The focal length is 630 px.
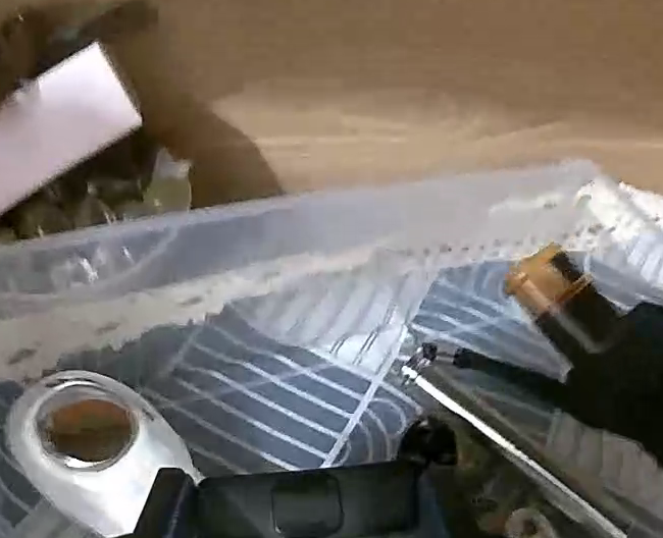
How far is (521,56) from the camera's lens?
12.42 inches

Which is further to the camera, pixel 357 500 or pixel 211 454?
pixel 211 454

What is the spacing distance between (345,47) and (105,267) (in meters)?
0.163

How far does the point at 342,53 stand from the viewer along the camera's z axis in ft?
0.952

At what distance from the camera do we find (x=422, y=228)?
0.252m

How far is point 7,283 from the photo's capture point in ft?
0.578

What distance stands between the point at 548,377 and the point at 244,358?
0.127m

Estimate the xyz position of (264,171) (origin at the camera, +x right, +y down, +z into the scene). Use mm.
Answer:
(-34, -51, 323)

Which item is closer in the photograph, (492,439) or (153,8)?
(492,439)

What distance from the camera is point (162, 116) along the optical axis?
11.20 inches

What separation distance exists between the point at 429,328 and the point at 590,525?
10.9 centimetres

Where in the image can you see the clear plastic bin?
(206, 271)

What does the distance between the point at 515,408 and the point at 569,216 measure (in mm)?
87

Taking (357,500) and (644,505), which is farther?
(644,505)

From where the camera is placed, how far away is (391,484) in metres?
0.121

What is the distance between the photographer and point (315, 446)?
0.216 metres

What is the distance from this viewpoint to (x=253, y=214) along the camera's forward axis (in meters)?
0.197

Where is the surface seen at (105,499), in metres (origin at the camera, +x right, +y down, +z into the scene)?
(-0.062, 0.062, 0.155)
